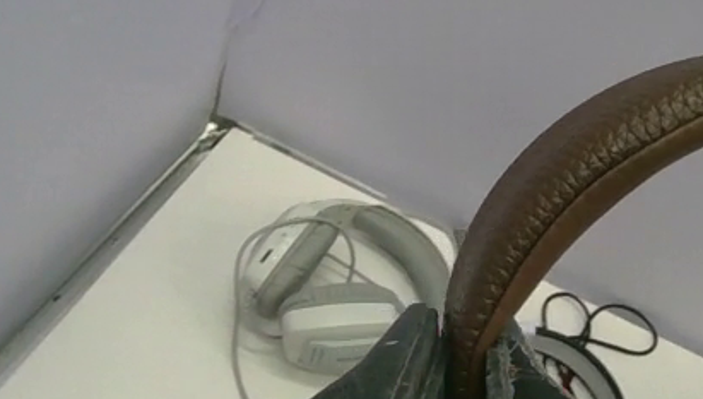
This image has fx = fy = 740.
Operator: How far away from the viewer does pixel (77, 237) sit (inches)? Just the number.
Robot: 28.4
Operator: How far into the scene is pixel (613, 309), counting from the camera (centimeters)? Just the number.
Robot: 82.3
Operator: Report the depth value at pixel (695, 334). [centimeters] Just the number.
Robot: 80.7
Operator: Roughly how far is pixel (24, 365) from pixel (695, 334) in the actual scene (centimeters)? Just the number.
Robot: 67.9
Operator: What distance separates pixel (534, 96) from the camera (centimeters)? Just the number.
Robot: 70.2
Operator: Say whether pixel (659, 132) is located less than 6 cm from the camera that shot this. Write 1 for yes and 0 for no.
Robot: 0
